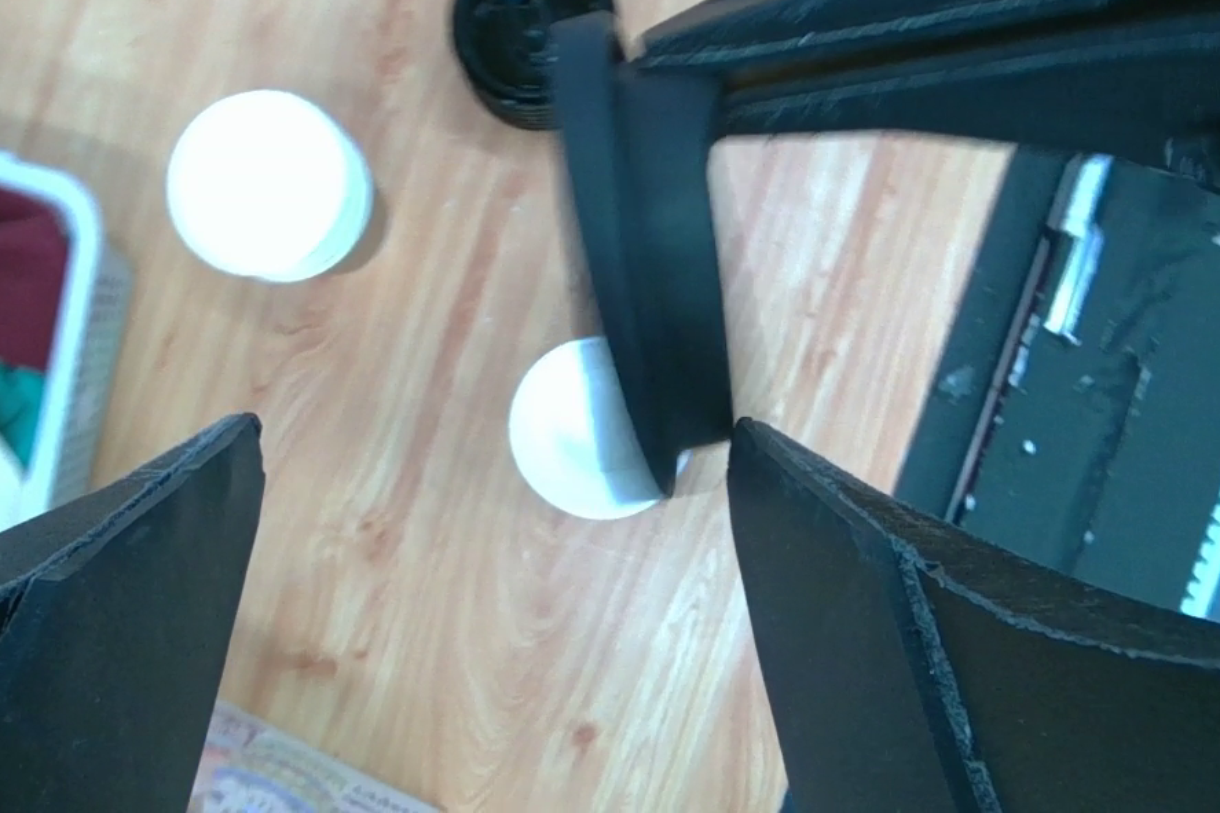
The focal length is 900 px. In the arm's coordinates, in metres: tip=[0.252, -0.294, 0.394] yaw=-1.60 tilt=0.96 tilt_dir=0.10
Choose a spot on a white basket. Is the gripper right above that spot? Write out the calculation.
White basket: at (84, 267)
Where the gripper would land: (611, 410)
Offset right in the image ≈ -0.271 m
Offset up in the image ≈ 0.072 m
Image right, in the arm's axes = (cos(yaw), sin(yaw)) = (cos(-1.60), sin(-1.60)) = (-0.029, -1.000)
Image up, in the arm's axes = (-sin(yaw), cos(yaw)) = (1.000, -0.029)
Move = offset right · image right + offset up · image up = -0.271 · (-0.029, -1.000) + 0.072 · (1.000, -0.029) = (0.080, 0.269) m
New position = tip + move = (0.252, -0.294) + (0.080, 0.269) = (0.332, -0.025) m
Distance to move = √(0.080² + 0.269²) = 0.281 m
Lined up (within 0.02 m)? 0.281 ≥ 0.02, so no
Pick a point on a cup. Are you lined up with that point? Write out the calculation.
Cup: at (565, 453)
Where the gripper would land: (611, 410)
Offset right in the image ≈ -0.018 m
Offset up in the image ≈ -0.021 m
Image right, in the arm's axes = (cos(yaw), sin(yaw)) = (cos(-1.60), sin(-1.60)) = (-0.029, -1.000)
Image up, in the arm's axes = (-sin(yaw), cos(yaw)) = (1.000, -0.029)
Move = offset right · image right + offset up · image up = -0.018 · (-0.029, -1.000) + (-0.021) · (1.000, -0.029) = (-0.020, 0.019) m
New position = tip + move = (0.252, -0.294) + (-0.020, 0.019) = (0.232, -0.275) m
Distance to move = √((-0.020)² + 0.019²) = 0.028 m
Lined up (within 0.02 m)? 0.028 ≥ 0.02, so no
